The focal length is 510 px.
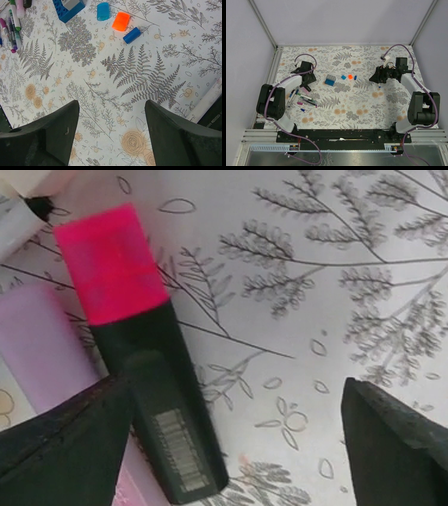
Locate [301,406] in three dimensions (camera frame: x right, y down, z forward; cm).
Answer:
(2.8, 2.5, 18.9)

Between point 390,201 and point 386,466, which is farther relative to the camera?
point 390,201

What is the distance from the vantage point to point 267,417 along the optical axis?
190 millimetres

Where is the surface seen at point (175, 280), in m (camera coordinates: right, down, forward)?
(-0.016, -0.019, 0.173)

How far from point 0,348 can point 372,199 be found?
0.422 ft

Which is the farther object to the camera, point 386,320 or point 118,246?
point 386,320

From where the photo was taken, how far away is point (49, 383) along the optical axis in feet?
0.540

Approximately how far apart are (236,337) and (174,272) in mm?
31

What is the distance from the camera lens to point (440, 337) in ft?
0.605

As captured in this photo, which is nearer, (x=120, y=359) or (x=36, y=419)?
(x=36, y=419)

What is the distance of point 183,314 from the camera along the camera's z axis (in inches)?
6.96

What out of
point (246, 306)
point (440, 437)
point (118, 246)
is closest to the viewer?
point (440, 437)

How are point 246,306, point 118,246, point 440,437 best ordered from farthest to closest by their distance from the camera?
1. point 246,306
2. point 118,246
3. point 440,437

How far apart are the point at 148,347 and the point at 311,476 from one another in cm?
8.5

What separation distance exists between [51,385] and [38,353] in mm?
11

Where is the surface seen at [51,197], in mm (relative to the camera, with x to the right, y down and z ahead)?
(-55, -45, 164)

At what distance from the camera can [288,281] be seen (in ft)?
0.576

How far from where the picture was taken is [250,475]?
0.644ft

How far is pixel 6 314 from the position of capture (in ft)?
0.515

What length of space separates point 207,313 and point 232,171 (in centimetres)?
4.8

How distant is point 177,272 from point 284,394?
0.059m

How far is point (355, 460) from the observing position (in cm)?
13.3

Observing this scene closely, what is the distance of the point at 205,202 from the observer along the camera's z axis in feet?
0.546
